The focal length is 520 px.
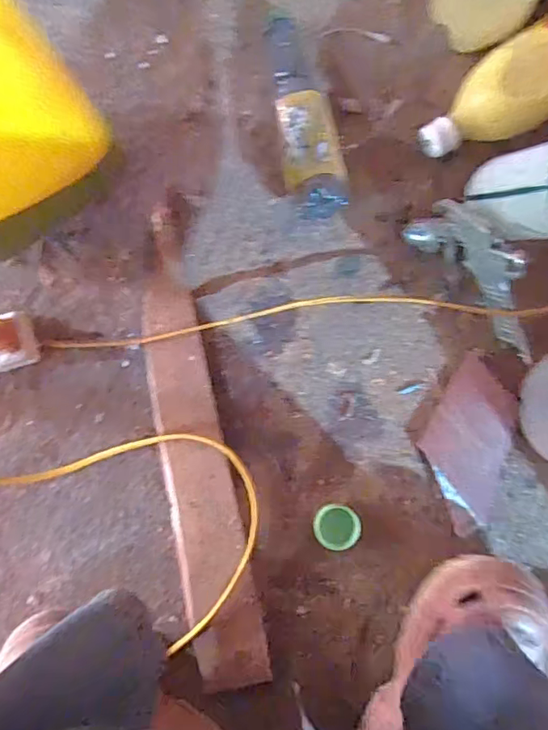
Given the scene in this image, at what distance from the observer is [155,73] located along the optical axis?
0.536 meters

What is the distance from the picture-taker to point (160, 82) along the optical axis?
53.5 centimetres

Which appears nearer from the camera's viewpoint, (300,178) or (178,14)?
(300,178)

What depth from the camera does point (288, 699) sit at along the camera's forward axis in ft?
1.695

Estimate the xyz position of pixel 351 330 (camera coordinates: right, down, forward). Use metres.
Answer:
(0.080, -0.035, 0.535)

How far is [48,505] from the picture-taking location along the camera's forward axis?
0.513 meters

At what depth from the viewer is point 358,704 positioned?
1.692 ft

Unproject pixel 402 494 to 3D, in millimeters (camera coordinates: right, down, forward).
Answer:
(130, 131, 526)

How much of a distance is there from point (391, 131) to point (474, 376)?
0.266m

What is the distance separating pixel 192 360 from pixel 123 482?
5.58 inches

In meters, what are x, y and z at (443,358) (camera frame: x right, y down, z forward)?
(0.172, -0.007, 0.528)

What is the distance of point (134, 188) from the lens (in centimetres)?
52.2

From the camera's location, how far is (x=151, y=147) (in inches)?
20.71

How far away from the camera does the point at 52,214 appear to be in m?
0.514

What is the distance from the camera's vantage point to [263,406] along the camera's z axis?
52.7 cm

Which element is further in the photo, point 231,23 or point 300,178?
point 231,23

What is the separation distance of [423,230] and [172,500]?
0.364 m

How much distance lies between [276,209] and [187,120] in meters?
0.129

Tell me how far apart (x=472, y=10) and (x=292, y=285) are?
305mm

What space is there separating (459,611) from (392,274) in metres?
0.321
